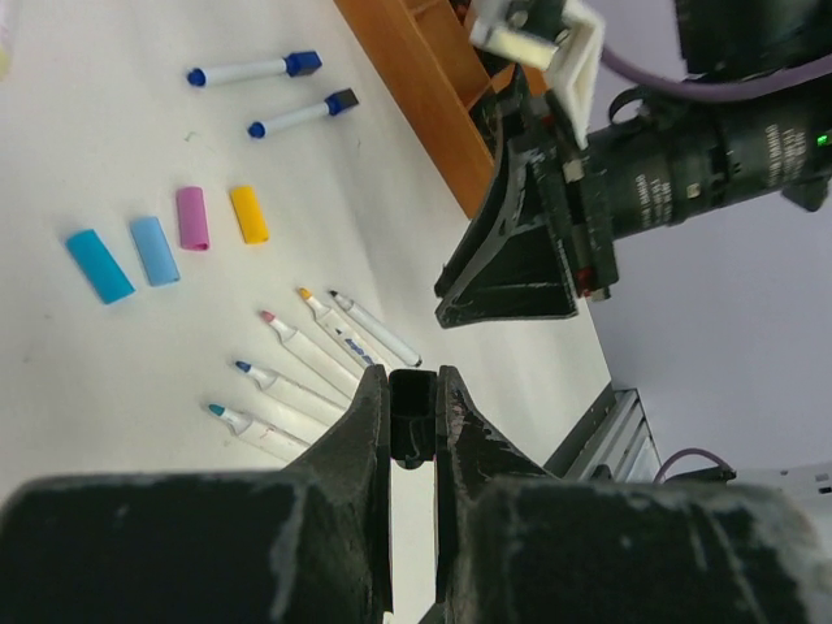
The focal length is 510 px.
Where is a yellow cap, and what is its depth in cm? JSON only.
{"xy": [247, 207], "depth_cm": 27.3}
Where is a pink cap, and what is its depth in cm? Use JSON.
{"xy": [189, 198], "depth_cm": 24.7}
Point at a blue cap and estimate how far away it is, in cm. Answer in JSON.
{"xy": [302, 64], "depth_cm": 32.8}
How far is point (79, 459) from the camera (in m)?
0.191
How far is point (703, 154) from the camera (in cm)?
22.6
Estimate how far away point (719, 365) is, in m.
0.673
